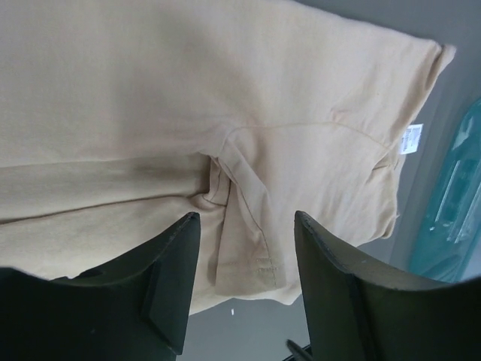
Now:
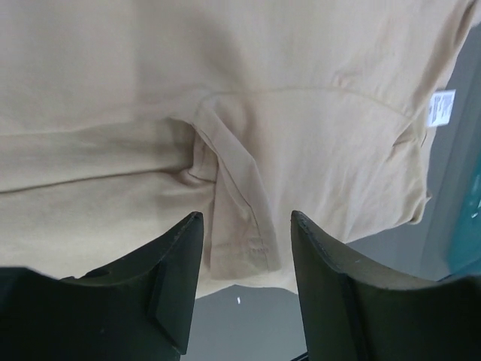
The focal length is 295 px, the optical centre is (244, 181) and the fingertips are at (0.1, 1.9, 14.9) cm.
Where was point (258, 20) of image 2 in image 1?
[275, 66]
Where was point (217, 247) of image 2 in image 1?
[224, 264]
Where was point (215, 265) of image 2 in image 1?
[221, 281]
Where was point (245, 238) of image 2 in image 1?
[254, 258]
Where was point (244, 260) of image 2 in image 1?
[253, 278]
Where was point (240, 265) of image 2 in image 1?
[248, 282]
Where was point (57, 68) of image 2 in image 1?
[95, 102]
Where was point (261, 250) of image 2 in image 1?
[269, 269]
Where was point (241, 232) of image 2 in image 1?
[250, 252]
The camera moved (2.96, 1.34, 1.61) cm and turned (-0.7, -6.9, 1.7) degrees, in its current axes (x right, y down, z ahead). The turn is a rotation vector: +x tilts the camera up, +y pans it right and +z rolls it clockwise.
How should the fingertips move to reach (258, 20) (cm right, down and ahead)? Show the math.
Match in image 1: (275, 66)
Lens distortion: small
With the camera's turn undone = (275, 66) rotated by (0.7, 6.9, -1.7) degrees = (308, 58)
Disparity in x = 308 - 258 = 50 px
Pixels from centre = 308 - 244 = 64 px
Depth = (focal length * move right - pixels from centre * move ahead) / disparity = (295 * 2.96 - 64 * 1.61) / 50 = (873.2 - 103.04) / 50 = 770.16 / 50 = 15.4 cm
Right of the camera = (x - centre x) * depth / focal length = (258 - 244) * 15.4 / 295 = 0.7 cm
Down from the camera = (y - centre y) * depth / focal length = (20 - 181) * 15.4 / 295 = -8.4 cm
Offset = (right, down, depth) - fingertips = (0.7, -8.4, 15.4) - (0.1, 1.9, 14.9) = (0.6, -10.3, 0.5) cm
Is that point where the fingertips would close? no
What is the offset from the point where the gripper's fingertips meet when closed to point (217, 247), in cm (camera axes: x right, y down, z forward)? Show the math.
Match in image 1: (224, 264)
Lens distortion: small
With the camera's turn undone = (224, 264) rotated by (0.7, 6.9, -1.7) degrees = (262, 260)
Disparity in x = 262 - 217 = 45 px
Pixels from centre = 262 - 244 = 18 px
Depth = (focal length * move right - pixels from centre * move ahead) / disparity = (295 * 2.96 - 18 * 1.61) / 45 = (873.2 - 28.98) / 45 = 844.22 / 45 = 18.8 cm
Right of the camera = (x - centre x) * depth / focal length = (217 - 244) * 18.8 / 295 = -1.7 cm
Down from the camera = (y - centre y) * depth / focal length = (247 - 181) * 18.8 / 295 = 4.2 cm
Offset = (right, down, depth) - fingertips = (-1.7, 4.2, 18.8) - (0.1, 1.9, 14.9) = (-1.8, 2.3, 3.9) cm
Is that point where the fingertips would close? no
